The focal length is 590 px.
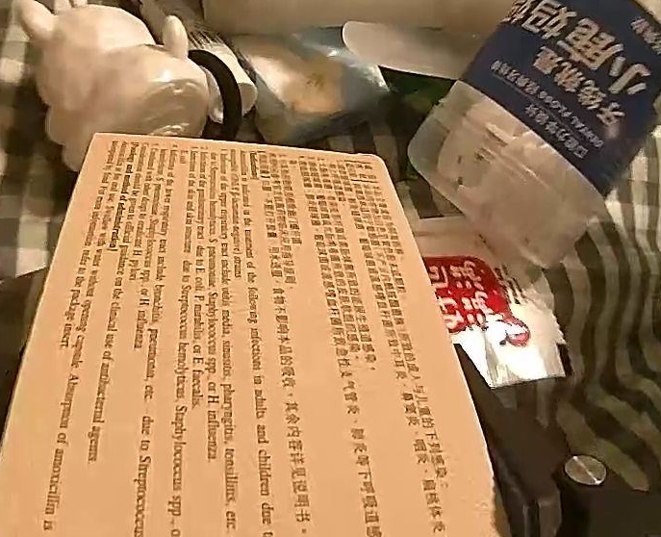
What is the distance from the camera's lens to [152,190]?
0.390ft

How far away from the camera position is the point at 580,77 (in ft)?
0.482

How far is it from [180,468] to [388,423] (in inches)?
1.24

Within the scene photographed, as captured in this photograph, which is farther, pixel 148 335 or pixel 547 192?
pixel 547 192

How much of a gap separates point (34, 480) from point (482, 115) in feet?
0.478

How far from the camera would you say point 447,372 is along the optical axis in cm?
9.8

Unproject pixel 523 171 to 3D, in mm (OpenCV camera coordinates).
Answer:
(54, -25, 157)

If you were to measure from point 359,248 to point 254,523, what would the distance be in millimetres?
60

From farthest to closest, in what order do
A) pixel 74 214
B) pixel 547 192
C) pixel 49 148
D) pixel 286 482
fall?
pixel 49 148 → pixel 547 192 → pixel 74 214 → pixel 286 482

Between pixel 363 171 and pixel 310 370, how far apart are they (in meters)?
0.059

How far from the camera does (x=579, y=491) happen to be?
7.6 cm

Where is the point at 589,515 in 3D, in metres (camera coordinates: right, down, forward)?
(0.036, 0.034, 0.071)

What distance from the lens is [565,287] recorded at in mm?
193

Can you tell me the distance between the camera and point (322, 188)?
0.129m

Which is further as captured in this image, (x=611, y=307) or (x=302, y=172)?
(x=611, y=307)

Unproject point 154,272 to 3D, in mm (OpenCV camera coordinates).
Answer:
(-31, 1, 102)

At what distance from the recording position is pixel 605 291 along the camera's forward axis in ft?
0.664

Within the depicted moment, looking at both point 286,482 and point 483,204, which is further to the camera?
point 483,204

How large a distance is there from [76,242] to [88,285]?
0.038 ft

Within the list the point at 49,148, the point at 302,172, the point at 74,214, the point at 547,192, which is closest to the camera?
the point at 74,214

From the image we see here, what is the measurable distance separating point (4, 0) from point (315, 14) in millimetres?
131

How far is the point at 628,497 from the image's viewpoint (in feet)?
0.245

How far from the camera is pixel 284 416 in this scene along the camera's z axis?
0.283 feet
